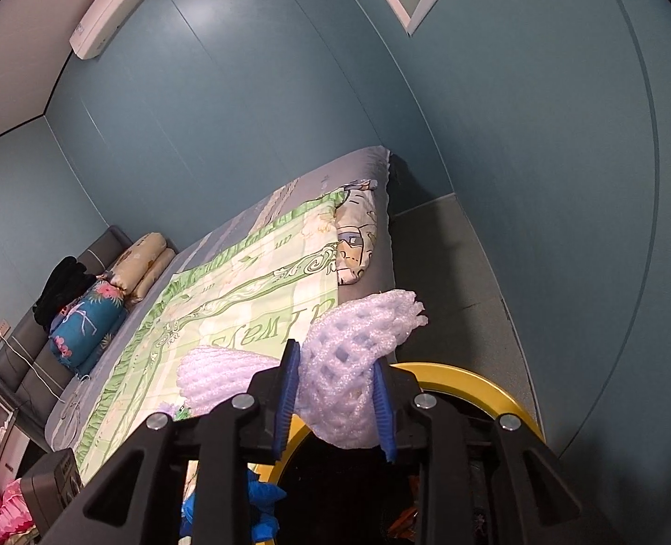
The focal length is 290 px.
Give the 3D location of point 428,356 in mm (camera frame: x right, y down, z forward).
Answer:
(303, 274, 876)

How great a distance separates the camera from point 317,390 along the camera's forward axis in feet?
0.35

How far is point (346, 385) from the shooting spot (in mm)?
104

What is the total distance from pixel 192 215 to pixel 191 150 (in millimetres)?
516

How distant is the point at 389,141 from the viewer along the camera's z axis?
145.4cm

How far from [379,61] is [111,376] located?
1989 mm

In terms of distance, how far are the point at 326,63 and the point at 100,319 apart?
6.480 ft

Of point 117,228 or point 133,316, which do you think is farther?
point 117,228

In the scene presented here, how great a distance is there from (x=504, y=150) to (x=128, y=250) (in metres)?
2.43

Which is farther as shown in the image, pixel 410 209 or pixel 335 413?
pixel 410 209

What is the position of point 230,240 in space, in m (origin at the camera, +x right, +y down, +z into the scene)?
(-0.539, -0.166, 1.402)

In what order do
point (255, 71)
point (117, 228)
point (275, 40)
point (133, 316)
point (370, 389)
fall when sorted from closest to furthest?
point (370, 389) < point (275, 40) < point (255, 71) < point (133, 316) < point (117, 228)

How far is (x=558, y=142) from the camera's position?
180mm

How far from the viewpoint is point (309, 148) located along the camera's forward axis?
1548mm

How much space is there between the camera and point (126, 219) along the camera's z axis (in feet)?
6.80

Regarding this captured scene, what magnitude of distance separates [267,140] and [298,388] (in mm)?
1707

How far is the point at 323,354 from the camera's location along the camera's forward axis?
112 millimetres

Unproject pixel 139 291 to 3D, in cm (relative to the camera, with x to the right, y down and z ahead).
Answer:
(-137.9, 13.1, 168.4)

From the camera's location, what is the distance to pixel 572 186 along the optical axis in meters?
0.19

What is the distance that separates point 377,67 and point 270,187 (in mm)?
978

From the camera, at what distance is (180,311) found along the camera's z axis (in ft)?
3.17

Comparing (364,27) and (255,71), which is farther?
(255,71)

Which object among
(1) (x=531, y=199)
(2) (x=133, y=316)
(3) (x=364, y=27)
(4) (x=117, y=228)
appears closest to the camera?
(1) (x=531, y=199)
